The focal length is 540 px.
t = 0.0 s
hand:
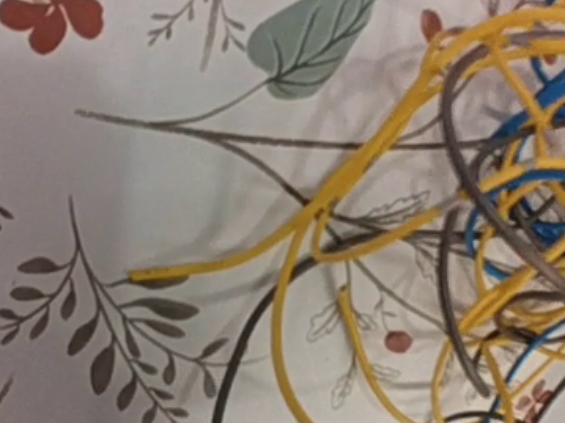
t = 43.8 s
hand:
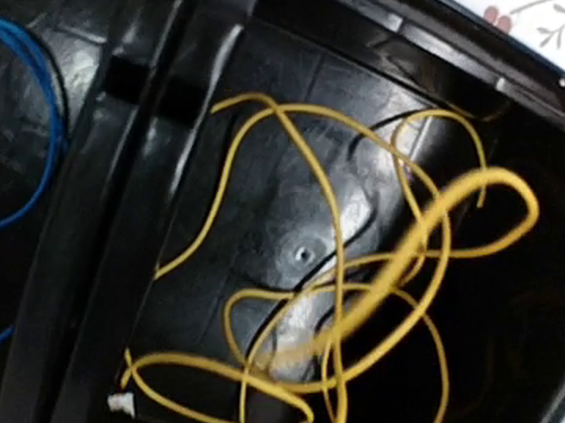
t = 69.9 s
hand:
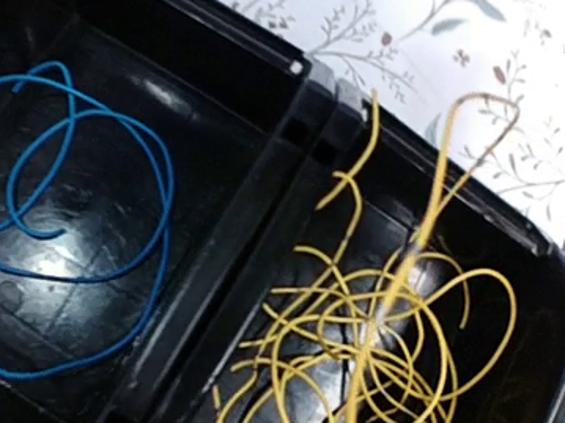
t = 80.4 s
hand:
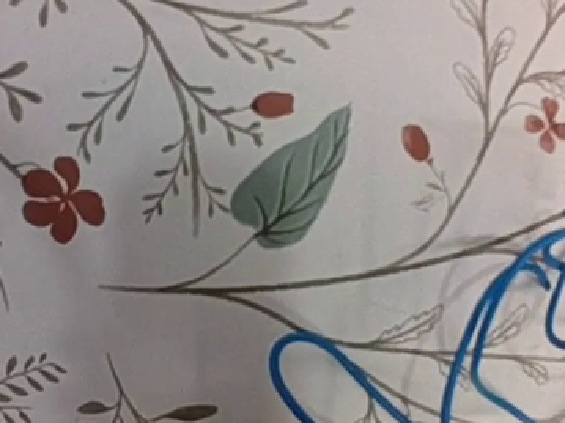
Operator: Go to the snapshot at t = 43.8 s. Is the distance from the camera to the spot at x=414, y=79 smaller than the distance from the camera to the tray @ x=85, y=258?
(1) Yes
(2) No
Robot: (2) No
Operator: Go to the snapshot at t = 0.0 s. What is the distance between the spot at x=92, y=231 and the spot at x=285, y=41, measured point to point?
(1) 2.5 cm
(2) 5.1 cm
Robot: (2) 5.1 cm
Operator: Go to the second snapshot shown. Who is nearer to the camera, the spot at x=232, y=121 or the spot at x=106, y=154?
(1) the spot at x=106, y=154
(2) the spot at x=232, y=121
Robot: (1) the spot at x=106, y=154
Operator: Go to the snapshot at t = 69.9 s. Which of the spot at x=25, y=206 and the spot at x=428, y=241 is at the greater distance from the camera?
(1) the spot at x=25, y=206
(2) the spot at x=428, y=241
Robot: (2) the spot at x=428, y=241
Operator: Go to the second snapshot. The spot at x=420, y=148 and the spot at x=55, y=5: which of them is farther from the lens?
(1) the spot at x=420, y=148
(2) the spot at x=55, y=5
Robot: (1) the spot at x=420, y=148
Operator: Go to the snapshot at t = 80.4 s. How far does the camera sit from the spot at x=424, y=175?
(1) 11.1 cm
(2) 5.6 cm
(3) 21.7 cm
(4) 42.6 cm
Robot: (1) 11.1 cm
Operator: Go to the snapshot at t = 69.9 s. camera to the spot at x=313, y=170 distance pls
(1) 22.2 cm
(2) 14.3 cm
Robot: (2) 14.3 cm
